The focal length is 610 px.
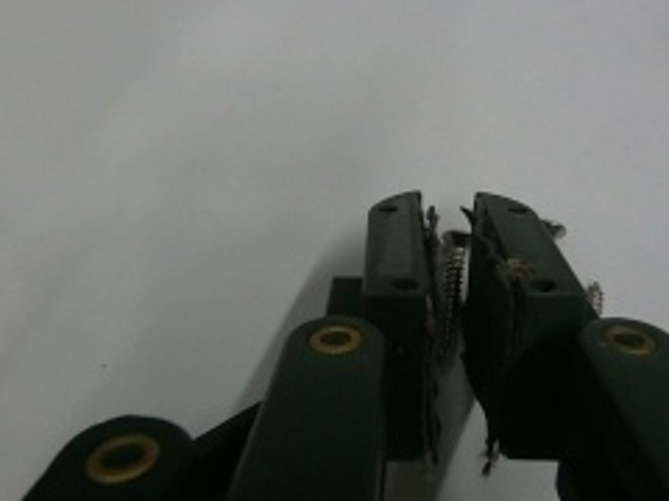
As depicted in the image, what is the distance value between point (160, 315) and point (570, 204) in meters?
0.082

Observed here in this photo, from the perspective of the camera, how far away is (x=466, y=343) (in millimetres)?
91

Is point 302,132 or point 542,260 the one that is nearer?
point 542,260

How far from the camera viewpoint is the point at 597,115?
0.427ft

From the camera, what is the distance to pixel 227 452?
0.220ft

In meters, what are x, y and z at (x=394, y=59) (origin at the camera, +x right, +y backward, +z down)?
(0.014, -0.135, -0.043)

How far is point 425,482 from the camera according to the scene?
0.327 ft

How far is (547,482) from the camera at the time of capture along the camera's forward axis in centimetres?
10.0

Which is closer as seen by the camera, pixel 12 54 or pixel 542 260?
pixel 542 260

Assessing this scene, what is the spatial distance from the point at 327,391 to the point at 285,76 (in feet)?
0.285

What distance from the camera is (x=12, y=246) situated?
0.115m

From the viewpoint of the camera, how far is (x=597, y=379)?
0.064 metres

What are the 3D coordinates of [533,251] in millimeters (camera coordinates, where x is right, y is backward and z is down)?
(27, -81, 0)

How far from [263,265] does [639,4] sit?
116 millimetres

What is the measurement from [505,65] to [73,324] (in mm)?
104

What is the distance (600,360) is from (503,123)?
0.246 ft

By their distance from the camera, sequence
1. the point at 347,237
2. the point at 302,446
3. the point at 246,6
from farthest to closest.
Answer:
the point at 246,6
the point at 347,237
the point at 302,446

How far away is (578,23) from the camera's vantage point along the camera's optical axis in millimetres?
141

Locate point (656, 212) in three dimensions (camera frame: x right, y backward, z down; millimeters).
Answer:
(68, -121, -8)

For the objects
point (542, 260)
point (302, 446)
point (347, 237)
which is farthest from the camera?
point (347, 237)

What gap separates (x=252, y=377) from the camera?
0.106 meters

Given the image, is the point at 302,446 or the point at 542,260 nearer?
the point at 302,446

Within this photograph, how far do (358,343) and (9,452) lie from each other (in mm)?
65
